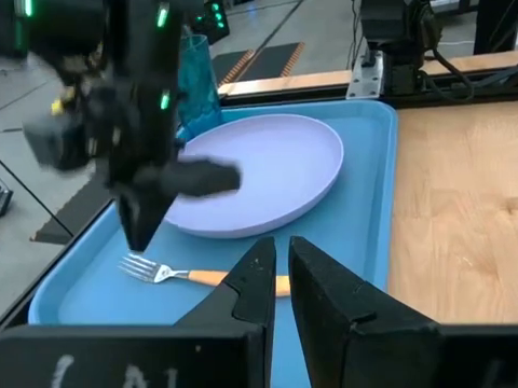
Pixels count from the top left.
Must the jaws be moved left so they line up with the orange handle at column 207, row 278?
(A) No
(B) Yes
B
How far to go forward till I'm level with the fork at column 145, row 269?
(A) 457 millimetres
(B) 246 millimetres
B
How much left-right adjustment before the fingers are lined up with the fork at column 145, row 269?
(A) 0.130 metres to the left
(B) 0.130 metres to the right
A
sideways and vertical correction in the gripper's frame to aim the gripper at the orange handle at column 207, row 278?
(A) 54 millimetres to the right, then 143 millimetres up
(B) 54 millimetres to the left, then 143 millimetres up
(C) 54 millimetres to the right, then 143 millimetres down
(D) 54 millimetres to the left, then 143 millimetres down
D
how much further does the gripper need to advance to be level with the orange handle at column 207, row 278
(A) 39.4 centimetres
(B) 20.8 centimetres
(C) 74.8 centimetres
B
